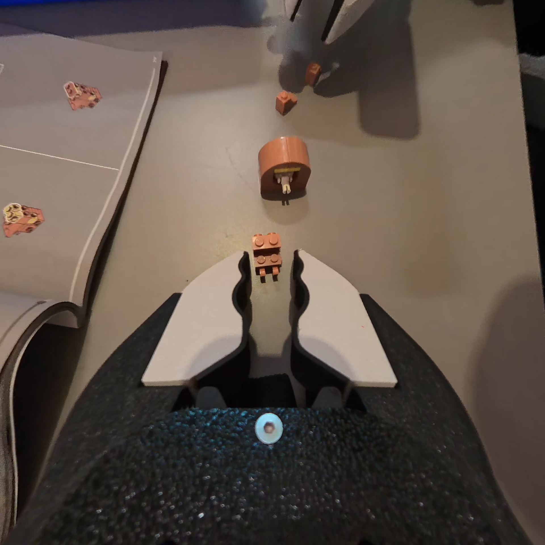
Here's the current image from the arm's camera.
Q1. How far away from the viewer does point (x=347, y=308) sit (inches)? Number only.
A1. 3.4

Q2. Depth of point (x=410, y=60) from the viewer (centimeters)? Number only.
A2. 19.1

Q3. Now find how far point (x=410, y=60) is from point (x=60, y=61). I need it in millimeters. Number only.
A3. 269

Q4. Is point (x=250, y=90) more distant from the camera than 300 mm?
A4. No.

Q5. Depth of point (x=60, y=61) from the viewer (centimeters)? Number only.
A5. 16.3

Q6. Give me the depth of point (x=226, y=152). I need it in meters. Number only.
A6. 0.163

